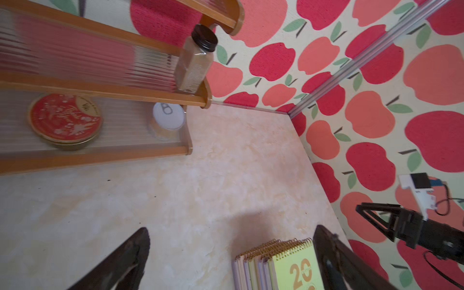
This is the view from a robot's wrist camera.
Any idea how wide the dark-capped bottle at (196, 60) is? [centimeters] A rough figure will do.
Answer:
That'd be about 5 centimeters.
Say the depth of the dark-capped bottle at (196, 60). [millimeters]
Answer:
Around 266 millimeters.
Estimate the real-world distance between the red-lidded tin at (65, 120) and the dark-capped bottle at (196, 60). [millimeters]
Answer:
The distance is about 254 millimeters.
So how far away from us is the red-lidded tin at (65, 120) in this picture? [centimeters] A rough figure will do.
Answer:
About 29 centimeters from the camera.
